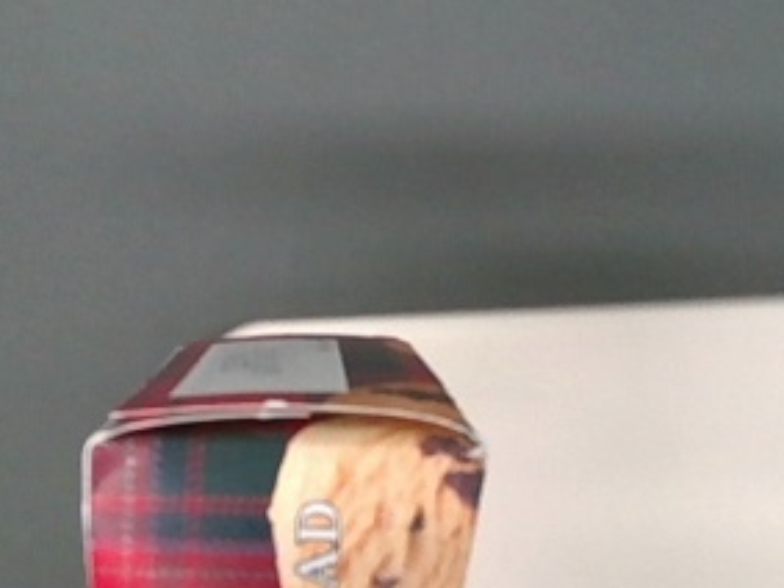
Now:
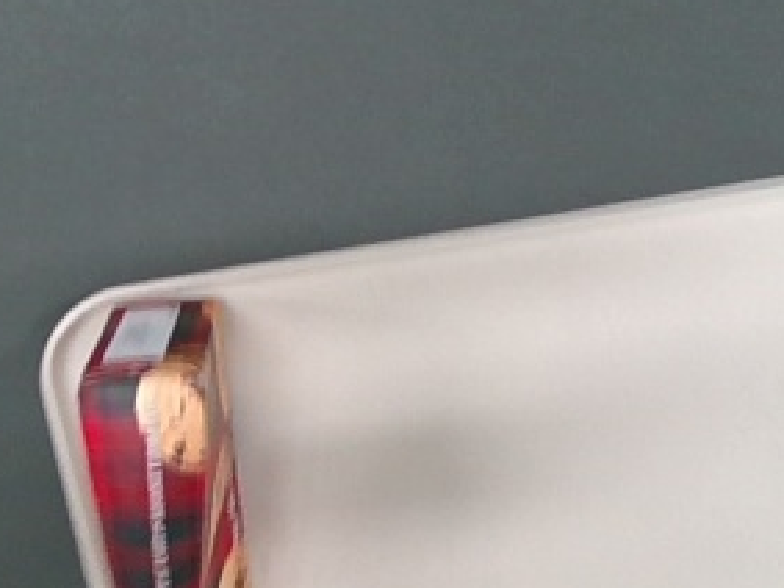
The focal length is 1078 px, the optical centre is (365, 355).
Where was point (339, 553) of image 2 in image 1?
hidden
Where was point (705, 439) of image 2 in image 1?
[736, 491]
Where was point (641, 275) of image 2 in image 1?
[698, 358]
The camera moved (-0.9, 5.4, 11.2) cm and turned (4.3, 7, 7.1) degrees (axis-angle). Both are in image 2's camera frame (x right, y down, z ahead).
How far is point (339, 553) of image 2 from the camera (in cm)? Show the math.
Same point in image 1: hidden, so can't triangulate
Depth ~ 42.4 cm
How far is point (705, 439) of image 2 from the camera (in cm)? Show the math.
Same point in image 1: (736, 491)
Lens distortion: small
Without the rotation = (736, 491) rotated by (-4.3, -7, -7.1) degrees = (616, 530)
Shift in y = 530 - 439 = 91 px
Pixels from centre = 530 - 355 = 175 px
Depth = (focal length * move down - pixels from centre * move ahead) / shift = (1078 * 5.4 - 175 * 11.2) / 91 = (5821.2 - 1960) / 91 = 3861.2 / 91 = 42.4 cm
